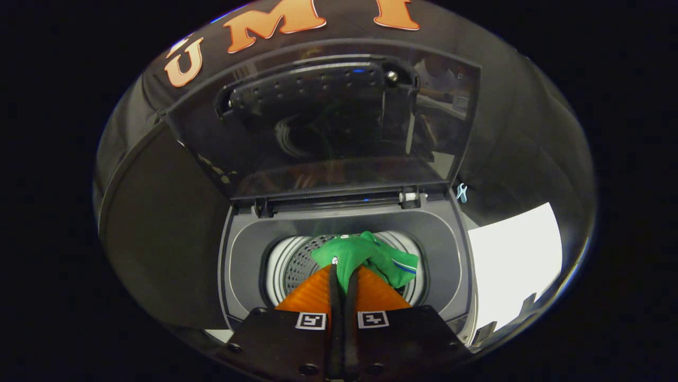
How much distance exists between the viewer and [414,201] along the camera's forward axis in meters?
0.261

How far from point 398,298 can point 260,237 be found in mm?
262

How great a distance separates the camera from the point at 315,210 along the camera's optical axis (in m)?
0.275

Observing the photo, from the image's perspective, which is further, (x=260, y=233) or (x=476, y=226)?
(x=476, y=226)

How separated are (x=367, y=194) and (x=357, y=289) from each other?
191 millimetres

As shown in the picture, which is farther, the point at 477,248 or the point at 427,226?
the point at 477,248

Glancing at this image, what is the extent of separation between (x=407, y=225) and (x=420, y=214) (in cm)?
3.9

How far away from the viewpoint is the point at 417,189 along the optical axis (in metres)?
0.260

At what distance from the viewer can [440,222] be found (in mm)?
234

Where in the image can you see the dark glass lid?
(328, 127)

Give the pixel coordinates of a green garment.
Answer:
[371,259]

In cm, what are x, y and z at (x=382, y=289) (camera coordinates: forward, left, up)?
(9.4, -2.6, -7.2)

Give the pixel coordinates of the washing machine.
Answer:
(243,254)

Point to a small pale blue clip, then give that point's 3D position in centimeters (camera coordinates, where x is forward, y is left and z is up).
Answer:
(462, 192), at (101.0, -84.8, 0.8)

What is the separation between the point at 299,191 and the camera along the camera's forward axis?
253 mm

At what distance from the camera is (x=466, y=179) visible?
92.6cm

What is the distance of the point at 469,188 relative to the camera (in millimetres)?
960

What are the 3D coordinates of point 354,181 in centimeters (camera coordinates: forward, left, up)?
(24.3, -1.5, 2.1)

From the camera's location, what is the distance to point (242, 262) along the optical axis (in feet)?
0.711

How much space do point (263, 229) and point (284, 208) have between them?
0.194ft

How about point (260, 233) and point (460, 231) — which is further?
point (260, 233)
